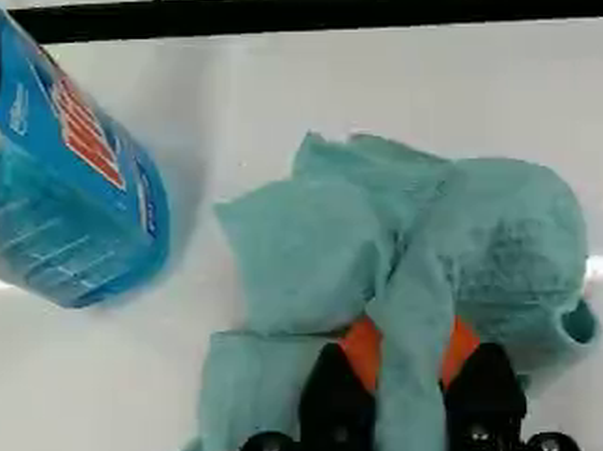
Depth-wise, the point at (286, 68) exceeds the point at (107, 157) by 8 cm.
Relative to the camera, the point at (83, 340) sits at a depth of 24 cm.
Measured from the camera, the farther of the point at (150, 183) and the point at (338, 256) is the point at (150, 183).
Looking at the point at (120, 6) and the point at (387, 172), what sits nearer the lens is the point at (387, 172).
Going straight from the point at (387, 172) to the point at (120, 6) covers 25 cm.
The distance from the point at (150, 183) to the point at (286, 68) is 11 cm.
